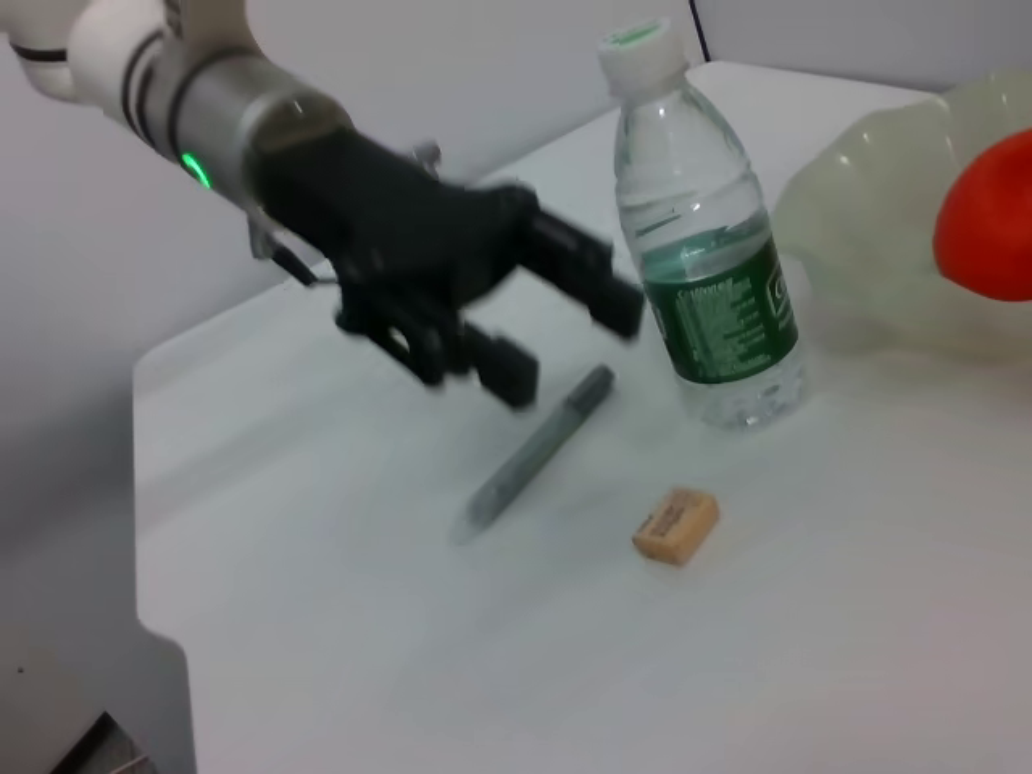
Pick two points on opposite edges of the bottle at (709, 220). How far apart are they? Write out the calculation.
Real size ≈ 5.7 cm
Endpoints: (629, 247), (763, 203)
Apparent size = √((763 − 629)² + (247 − 203)²) = 141 px
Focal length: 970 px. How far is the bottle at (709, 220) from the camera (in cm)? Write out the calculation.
Depth = focal length × real size / apparent size = 970 × 5.7 / 141 = 39.2 cm
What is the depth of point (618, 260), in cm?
64.9
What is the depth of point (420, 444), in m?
0.549
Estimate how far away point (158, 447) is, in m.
0.673
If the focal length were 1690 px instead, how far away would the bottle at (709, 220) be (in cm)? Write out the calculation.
Depth = focal length × real size / apparent size = 1690 × 5.7 / 141 = 68.3 cm
